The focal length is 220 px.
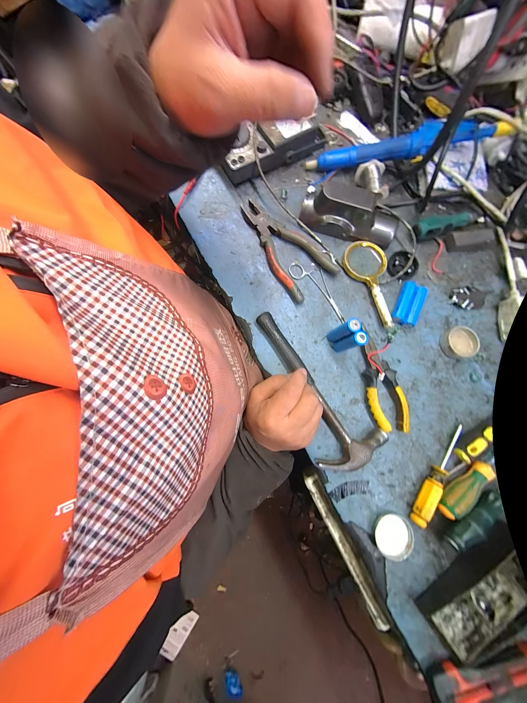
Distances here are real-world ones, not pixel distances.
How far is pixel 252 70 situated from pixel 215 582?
149.6 cm

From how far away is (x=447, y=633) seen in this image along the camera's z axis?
10.92 inches

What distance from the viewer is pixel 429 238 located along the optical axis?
38.1 cm

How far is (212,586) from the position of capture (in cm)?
99.2

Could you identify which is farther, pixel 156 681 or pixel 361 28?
pixel 156 681

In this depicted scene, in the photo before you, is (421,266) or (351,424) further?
(421,266)

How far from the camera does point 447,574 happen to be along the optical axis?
0.289m

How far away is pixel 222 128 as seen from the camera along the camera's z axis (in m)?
0.173

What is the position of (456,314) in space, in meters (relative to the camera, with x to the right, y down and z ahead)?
(0.313, -0.060, 0.364)

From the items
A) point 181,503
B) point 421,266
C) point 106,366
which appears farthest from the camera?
point 421,266

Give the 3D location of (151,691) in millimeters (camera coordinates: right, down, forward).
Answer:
(-413, 1254, 830)

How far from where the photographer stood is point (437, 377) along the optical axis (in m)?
0.342

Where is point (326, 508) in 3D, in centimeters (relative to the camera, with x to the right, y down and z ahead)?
(9.4, 23.4, 33.6)

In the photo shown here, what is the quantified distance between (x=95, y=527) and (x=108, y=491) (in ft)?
0.060

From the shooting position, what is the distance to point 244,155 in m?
0.366

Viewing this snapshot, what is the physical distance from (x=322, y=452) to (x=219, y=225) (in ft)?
1.307

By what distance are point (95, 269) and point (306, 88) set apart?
18.4cm

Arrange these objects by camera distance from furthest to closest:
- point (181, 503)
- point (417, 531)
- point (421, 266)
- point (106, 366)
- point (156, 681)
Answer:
point (156, 681) > point (421, 266) > point (417, 531) > point (181, 503) > point (106, 366)

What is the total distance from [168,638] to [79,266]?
149.9 centimetres

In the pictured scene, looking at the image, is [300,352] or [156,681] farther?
[156,681]

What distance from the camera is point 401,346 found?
351 millimetres

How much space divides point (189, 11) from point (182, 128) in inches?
2.28

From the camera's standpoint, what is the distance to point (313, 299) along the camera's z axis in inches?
14.32
